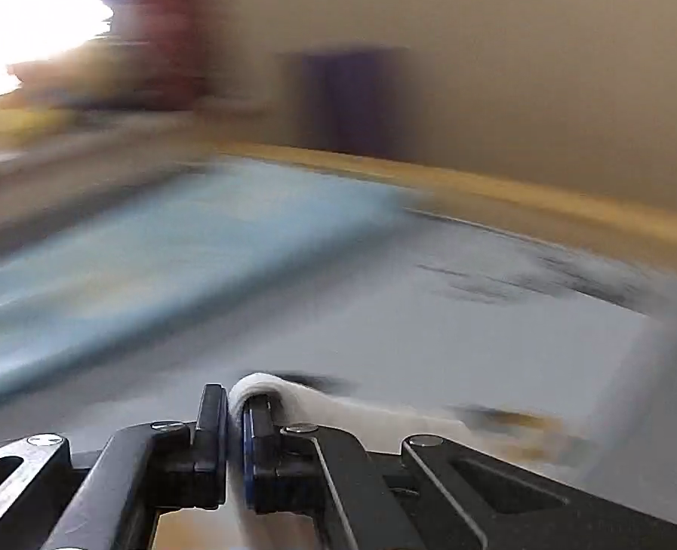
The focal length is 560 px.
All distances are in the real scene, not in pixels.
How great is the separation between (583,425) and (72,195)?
43.61 inches

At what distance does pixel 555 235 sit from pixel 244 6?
3.286 feet

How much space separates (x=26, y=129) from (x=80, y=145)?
0.420ft

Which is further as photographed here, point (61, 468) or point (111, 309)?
point (111, 309)

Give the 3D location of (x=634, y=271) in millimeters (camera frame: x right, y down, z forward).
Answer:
(327, -3, 561)

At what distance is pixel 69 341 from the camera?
53.5cm

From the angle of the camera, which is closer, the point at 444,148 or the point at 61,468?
the point at 61,468

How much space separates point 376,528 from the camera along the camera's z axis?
6.8cm

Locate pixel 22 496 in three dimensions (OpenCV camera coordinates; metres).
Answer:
(-0.043, 0.032, 0.066)

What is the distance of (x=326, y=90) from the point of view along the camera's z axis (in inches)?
46.52

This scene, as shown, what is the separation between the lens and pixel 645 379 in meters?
0.402

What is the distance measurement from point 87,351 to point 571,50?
0.914 metres

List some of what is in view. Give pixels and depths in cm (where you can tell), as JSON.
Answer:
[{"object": "white sleeve", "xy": [321, 404]}, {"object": "wooden bed rail", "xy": [580, 208], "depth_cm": 63.8}]

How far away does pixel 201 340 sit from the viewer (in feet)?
1.779

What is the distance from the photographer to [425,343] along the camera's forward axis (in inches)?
19.61

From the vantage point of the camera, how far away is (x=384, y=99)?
121.1cm

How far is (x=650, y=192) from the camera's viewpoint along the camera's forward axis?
0.886 meters

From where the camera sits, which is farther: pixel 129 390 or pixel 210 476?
pixel 129 390
